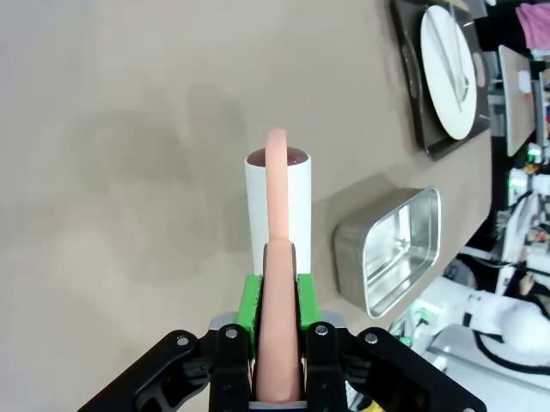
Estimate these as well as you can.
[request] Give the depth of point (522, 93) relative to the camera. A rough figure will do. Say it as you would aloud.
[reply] one hundred forty-nine centimetres
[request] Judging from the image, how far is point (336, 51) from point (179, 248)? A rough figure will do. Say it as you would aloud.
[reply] twenty-eight centimetres
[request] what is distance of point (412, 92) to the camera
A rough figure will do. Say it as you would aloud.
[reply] forty-two centimetres
